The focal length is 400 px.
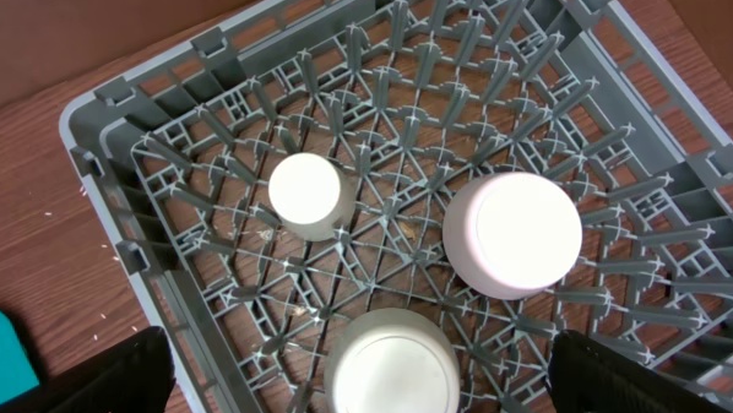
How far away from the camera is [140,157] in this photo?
1.398 feet

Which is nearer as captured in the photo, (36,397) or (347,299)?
(36,397)

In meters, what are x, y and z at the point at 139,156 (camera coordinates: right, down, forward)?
(-0.247, -0.055, 0.425)

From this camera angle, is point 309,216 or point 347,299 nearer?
point 309,216

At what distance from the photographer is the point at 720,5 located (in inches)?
17.10

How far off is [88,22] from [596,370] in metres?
0.507

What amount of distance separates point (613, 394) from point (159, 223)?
0.430 metres

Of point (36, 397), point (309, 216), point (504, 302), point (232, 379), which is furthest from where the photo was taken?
point (504, 302)

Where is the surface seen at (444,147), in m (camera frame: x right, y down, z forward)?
(0.081, -0.061, 0.416)

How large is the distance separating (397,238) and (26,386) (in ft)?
1.314

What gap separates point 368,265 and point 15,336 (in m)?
0.367

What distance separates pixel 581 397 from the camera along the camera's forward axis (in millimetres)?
84

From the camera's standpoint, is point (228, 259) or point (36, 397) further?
point (228, 259)

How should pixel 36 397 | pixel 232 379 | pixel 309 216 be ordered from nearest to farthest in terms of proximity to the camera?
1. pixel 36 397
2. pixel 309 216
3. pixel 232 379

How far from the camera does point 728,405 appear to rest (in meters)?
0.307

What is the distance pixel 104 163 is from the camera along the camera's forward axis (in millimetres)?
361

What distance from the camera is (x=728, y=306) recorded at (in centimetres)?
39.8

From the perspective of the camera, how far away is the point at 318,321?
0.398 m

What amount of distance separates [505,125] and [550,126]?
4.8cm

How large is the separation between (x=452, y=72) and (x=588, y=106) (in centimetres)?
15.5

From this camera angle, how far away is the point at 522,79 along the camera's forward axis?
0.439 metres

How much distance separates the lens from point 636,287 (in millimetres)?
399

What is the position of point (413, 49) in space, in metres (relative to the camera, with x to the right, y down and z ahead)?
(0.052, -0.175, 0.442)
